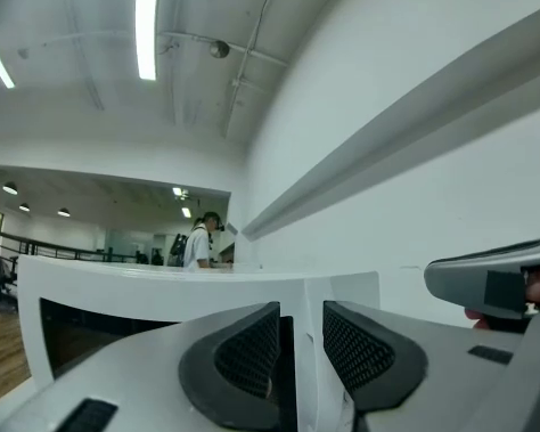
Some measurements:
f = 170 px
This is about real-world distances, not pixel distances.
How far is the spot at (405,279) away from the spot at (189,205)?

Approximately 5.09 metres

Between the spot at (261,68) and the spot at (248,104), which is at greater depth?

The spot at (248,104)

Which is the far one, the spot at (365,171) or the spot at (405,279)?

The spot at (365,171)

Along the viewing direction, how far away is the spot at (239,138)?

Approximately 2.89 metres

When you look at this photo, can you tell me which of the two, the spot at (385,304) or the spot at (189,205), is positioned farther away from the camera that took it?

The spot at (189,205)

